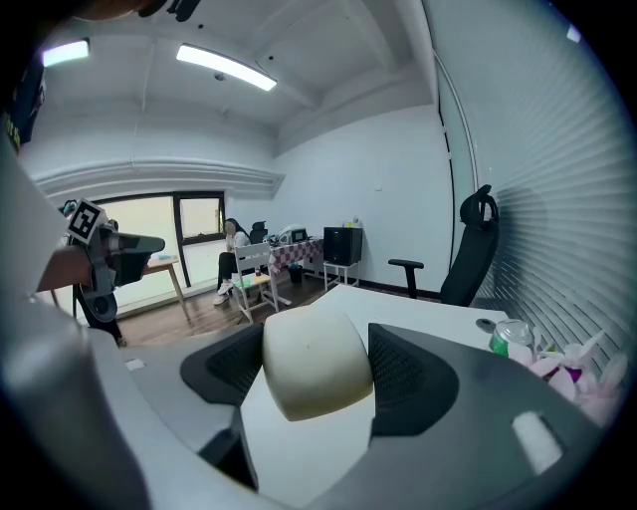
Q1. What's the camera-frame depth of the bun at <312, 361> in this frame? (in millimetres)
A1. Maybe 63 millimetres.

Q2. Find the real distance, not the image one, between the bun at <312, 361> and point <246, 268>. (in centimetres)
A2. About 151 centimetres apart.

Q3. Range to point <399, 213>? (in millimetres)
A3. It's roughly 1771 millimetres from the lens.

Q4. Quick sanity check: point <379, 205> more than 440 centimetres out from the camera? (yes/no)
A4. No

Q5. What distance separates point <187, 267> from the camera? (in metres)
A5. Maybe 2.24 metres.

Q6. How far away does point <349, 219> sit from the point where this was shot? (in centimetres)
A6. It's roughly 222 centimetres from the lens.

